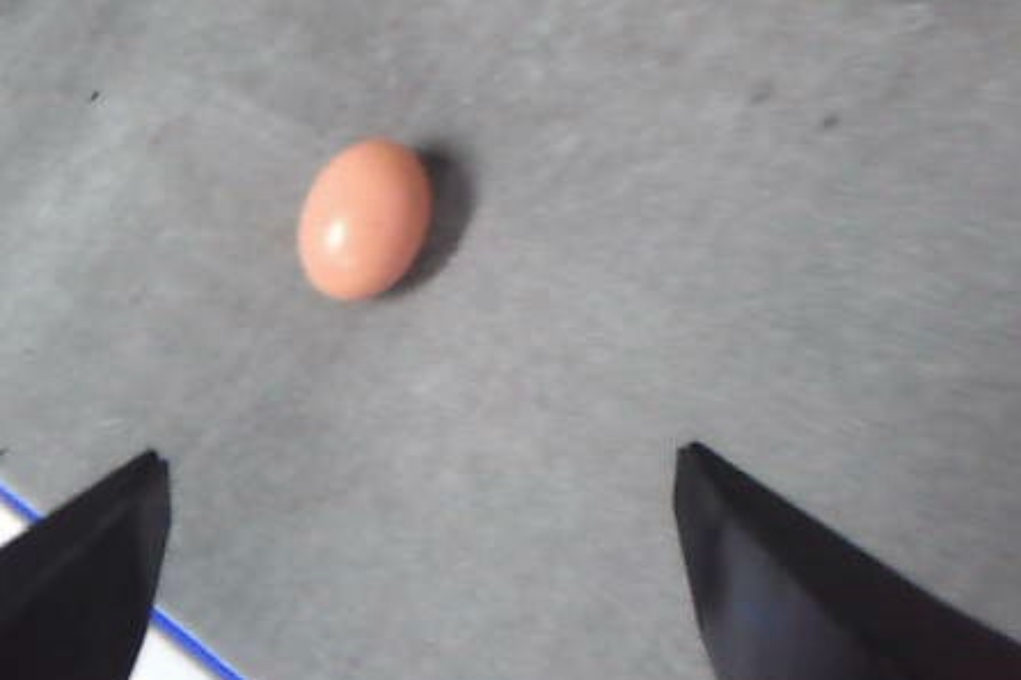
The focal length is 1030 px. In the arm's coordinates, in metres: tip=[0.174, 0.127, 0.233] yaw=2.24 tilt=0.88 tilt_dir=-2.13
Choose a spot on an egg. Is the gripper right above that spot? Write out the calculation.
Egg: pixel (369, 202)
Spot straight below the gripper: (687, 627)
Offset right in the image ≈ -0.086 m
Offset up in the image ≈ 0.130 m
Image right, in the arm's axes = (cos(yaw), sin(yaw)) = (cos(2.24), sin(2.24)) = (-0.620, 0.784)
Image up, in the arm's axes = (-sin(yaw), cos(yaw)) = (-0.784, -0.620)
Move = offset right × image right + offset up × image up = -0.086 × (-0.620, 0.784) + 0.130 × (-0.784, -0.620) = (-0.049, -0.148) m
Target = tip + move = (0.174, 0.127) + (-0.049, -0.148) = (0.125, -0.021) m
Distance to move = √((-0.049)² + (-0.148)²) = 0.156 m
Lined up (within 0.02 m)? 0.156 ≥ 0.02, so no
